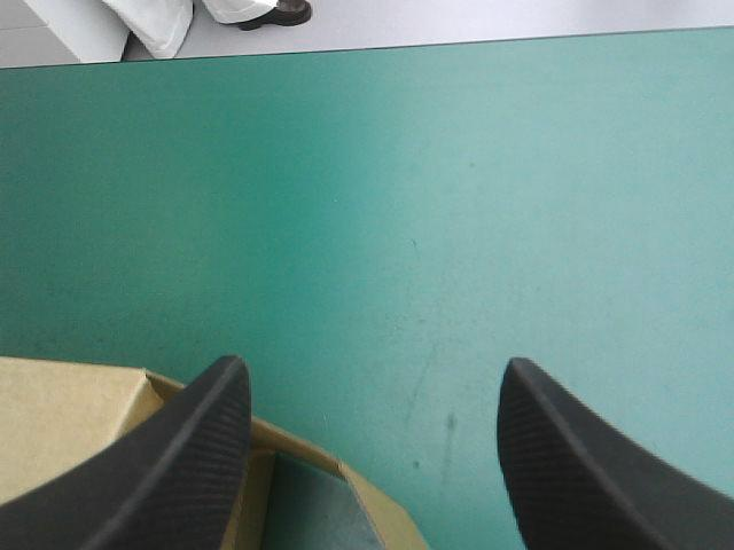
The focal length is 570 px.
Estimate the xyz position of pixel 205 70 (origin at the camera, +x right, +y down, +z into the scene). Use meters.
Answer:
(-0.171, -0.191, 0.610)

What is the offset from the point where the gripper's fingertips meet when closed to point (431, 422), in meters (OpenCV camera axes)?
(0.047, 0.095, 0.292)

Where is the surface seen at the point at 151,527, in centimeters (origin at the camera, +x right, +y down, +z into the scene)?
(-2.7, 3.5, 7.2)

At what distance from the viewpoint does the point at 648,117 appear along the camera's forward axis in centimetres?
48.2

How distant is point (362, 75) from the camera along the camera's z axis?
565 millimetres

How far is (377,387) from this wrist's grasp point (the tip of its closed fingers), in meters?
0.319

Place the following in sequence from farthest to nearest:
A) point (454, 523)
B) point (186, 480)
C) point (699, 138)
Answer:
1. point (699, 138)
2. point (454, 523)
3. point (186, 480)

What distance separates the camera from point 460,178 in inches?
19.47

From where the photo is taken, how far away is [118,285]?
519mm

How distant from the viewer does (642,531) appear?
2.49 inches

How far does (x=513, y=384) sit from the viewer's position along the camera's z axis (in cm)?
10.9

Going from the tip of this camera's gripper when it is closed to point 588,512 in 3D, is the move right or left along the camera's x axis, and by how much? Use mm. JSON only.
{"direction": "right", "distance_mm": 29}

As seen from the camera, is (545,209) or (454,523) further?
(545,209)

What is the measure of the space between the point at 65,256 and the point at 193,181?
13.9cm

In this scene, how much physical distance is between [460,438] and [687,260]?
21.4cm

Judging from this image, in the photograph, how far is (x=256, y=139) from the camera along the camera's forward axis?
1.833ft

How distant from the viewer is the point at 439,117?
525mm

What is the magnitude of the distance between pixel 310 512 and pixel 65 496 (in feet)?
1.213

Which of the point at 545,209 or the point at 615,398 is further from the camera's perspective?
the point at 545,209

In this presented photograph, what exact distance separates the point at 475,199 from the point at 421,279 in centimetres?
8.4

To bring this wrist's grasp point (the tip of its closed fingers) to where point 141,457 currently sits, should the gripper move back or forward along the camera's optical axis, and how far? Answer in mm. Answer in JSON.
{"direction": "back", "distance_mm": 42}

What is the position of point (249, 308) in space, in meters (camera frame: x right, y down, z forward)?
(-0.099, 0.051, 0.483)

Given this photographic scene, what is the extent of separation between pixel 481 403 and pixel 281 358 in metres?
0.160

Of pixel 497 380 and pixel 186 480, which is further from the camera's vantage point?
pixel 497 380

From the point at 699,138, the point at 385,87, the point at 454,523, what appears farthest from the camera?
the point at 385,87

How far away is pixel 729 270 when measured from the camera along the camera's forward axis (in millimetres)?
416

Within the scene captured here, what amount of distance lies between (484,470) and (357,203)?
0.790ft
